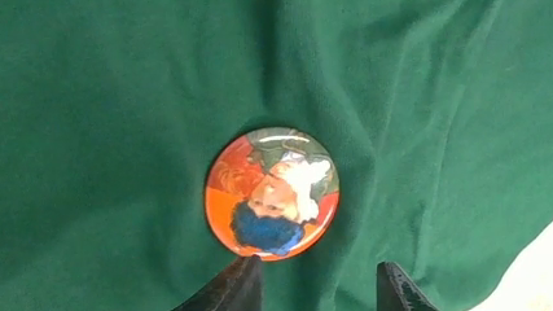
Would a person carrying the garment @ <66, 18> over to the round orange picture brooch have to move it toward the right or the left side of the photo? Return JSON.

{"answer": "right"}

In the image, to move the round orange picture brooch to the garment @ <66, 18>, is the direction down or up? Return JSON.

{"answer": "up"}

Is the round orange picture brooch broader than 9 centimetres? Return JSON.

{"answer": false}

